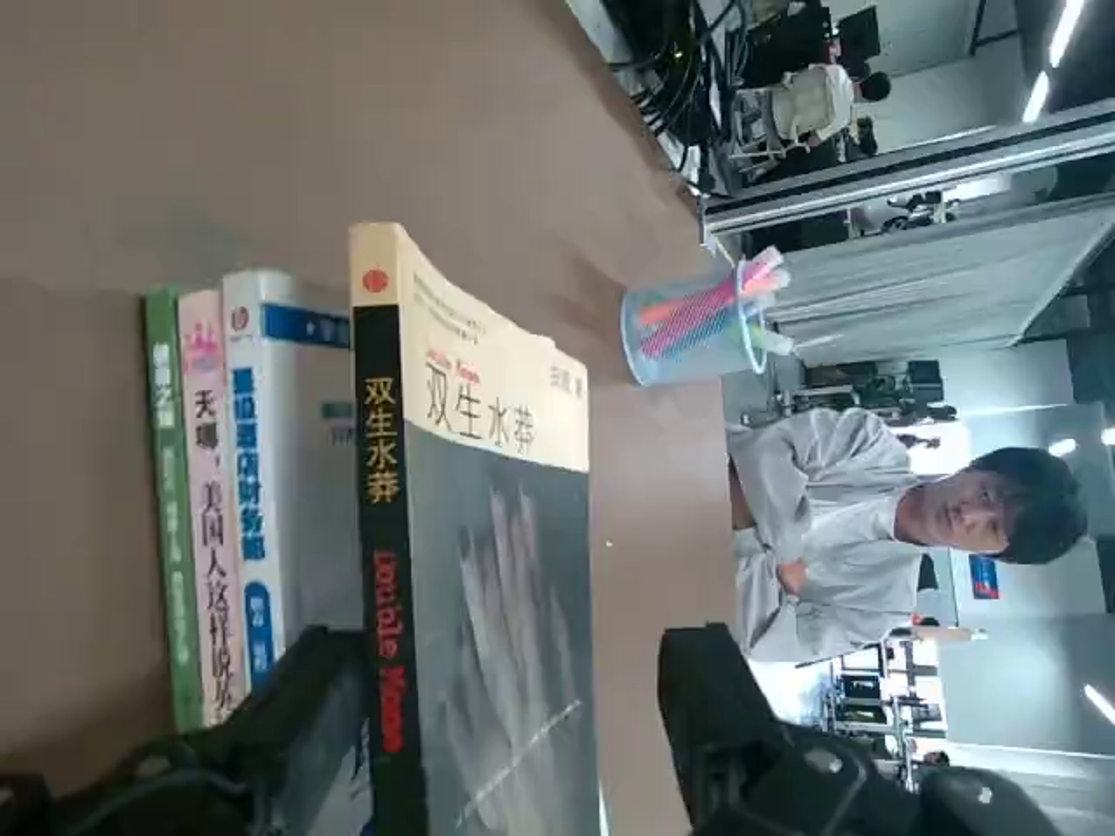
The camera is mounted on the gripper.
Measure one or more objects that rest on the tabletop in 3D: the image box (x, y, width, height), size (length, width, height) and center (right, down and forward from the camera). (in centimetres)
1. pink book: [178, 291, 68, 435], [11.3, 0.4, 2.8], [-9.9, 2.4, 18.1] cm

